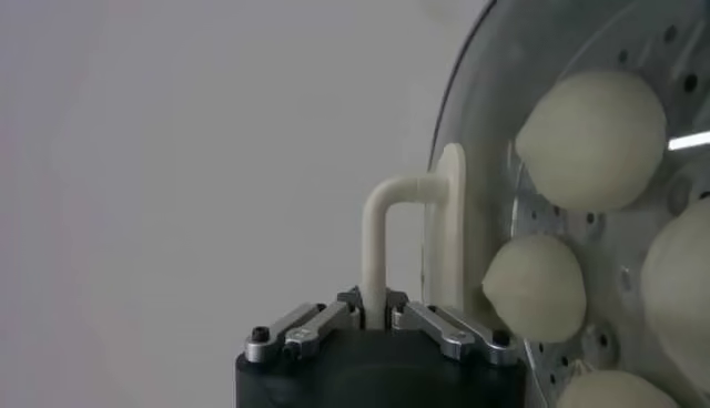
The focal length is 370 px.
Prompt: At what distance from the camera does the point at (40, 332) appear?
[A] 463 millimeters [B] 324 millimeters [C] 661 millimeters
Response: A

Prompt: how far is the point at (92, 328) from the point at (232, 20) in real life
[A] 295 millimeters [B] 188 millimeters [C] 462 millimeters [D] 120 millimeters
Response: C

Prompt: From the camera, how far is the point at (92, 328)?
[A] 466 millimeters [B] 300 millimeters
Response: A

Prompt: Give me the depth of the point at (232, 20).
[A] 306 millimeters [B] 177 millimeters [C] 531 millimeters
Response: C

Prompt: Please estimate how far the point at (193, 356) lies from the point at (103, 121).
[A] 609 millimeters [B] 343 millimeters
Response: B

Prompt: What is the depth value of the point at (193, 356)?
[A] 215 millimeters [B] 1027 millimeters [C] 470 millimeters
Response: C

Prompt: Give the depth of the point at (211, 291) relative to the camera.
[A] 2234 millimeters [B] 223 millimeters [C] 1036 millimeters [D] 481 millimeters
Response: D

